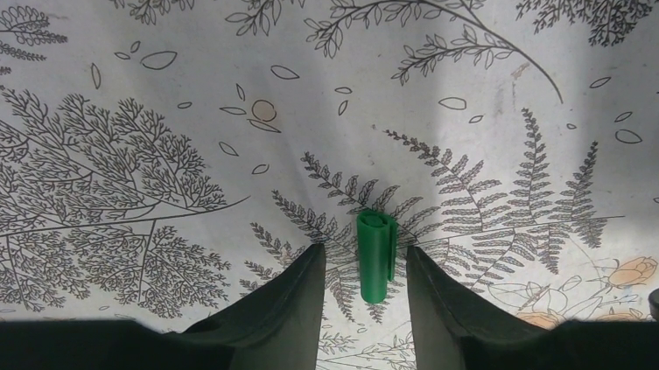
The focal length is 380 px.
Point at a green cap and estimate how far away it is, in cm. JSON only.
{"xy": [377, 224], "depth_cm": 13.6}
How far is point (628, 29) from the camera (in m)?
0.10
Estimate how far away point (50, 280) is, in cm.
16.1
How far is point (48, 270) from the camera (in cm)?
15.8
